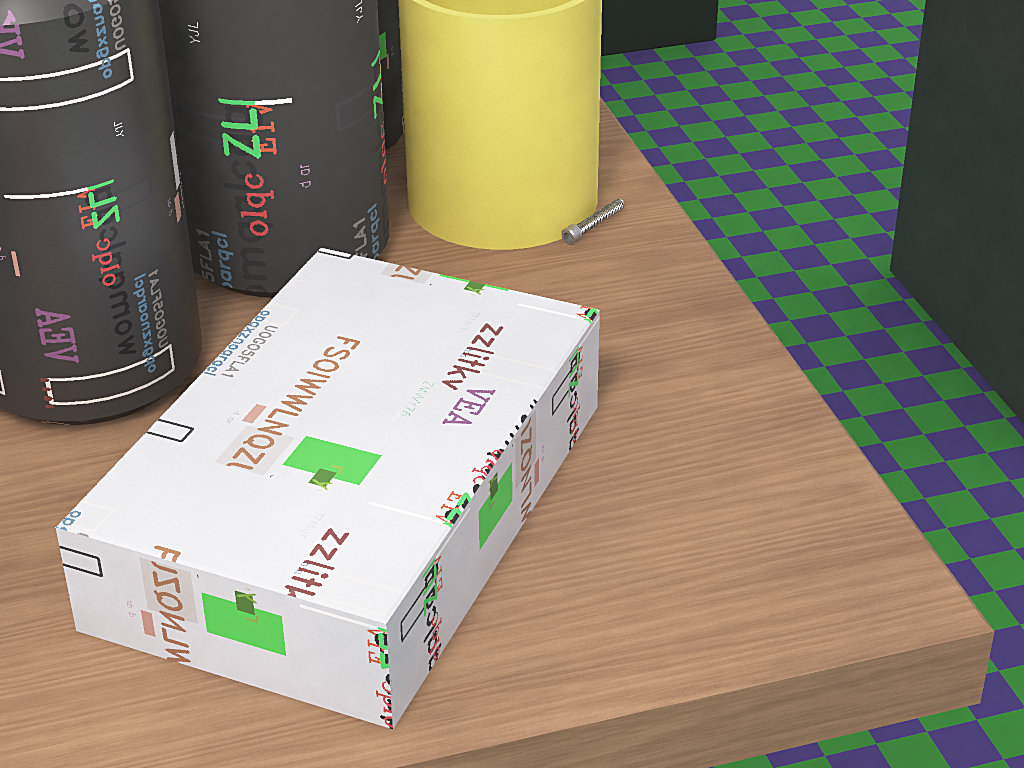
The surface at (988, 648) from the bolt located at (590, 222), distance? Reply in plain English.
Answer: The distance is about 217 millimeters.
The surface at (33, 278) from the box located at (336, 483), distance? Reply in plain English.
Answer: The distance is about 111 millimeters.
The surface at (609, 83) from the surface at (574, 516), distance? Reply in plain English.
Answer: The distance is about 2317 millimeters.
